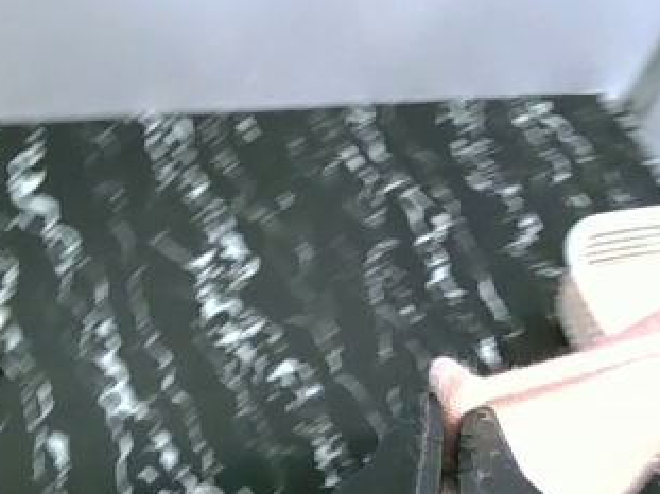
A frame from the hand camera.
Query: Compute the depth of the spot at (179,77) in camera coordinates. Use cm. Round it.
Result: 84
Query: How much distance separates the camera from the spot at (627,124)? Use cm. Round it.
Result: 107
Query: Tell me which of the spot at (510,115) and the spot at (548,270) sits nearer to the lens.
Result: spot at (548,270)
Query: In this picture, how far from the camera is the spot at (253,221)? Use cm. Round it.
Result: 80
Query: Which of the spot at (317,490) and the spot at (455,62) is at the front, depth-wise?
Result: spot at (317,490)
